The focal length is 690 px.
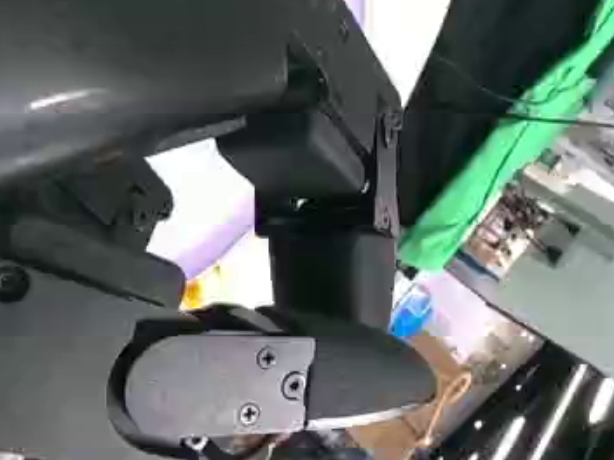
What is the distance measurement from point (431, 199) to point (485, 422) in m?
4.80

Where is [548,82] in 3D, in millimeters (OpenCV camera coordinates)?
(297, -181, 864)

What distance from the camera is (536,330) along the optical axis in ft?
4.44

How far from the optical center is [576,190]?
1.52 metres

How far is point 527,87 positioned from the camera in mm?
879

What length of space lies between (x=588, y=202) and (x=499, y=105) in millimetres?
712

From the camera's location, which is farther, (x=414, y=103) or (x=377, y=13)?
(x=414, y=103)

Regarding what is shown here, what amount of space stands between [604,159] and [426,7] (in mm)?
5329

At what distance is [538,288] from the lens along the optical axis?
140.9 centimetres

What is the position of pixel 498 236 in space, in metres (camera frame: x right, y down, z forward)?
(1.428, 0.050, 5.182)

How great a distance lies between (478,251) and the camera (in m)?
5.19

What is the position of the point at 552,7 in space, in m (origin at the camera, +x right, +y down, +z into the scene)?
(0.285, -0.259, 0.822)

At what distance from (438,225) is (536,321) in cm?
46.5

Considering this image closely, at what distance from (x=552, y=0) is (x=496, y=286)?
0.71 m

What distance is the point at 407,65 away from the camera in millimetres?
637

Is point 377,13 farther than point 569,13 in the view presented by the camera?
No

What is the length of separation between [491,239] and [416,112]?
4.42 m

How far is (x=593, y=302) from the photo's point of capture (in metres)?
1.39

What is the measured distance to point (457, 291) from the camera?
504.0 cm

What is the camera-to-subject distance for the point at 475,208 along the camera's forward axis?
1020 millimetres
